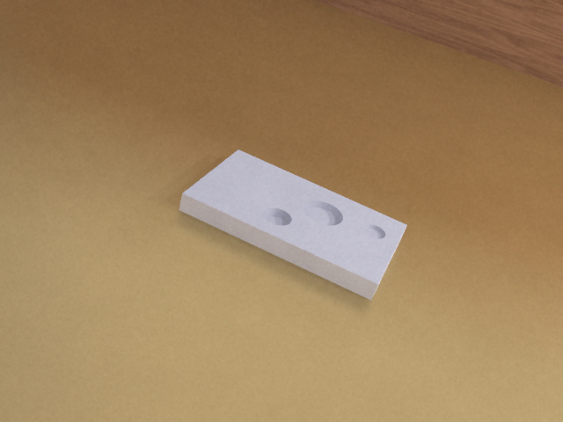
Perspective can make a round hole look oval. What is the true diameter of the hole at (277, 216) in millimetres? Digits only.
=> 22
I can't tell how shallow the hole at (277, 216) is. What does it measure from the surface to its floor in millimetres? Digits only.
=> 7
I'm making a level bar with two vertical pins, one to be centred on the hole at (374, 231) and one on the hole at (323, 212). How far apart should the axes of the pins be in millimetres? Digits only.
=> 42
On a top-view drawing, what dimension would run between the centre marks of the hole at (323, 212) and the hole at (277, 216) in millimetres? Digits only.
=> 40
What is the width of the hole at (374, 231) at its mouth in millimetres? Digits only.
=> 17
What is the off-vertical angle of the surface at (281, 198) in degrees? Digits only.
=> 90
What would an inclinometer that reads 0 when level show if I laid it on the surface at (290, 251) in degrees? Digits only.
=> 90
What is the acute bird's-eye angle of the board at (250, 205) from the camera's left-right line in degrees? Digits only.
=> 24
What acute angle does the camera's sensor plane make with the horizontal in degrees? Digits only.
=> 57
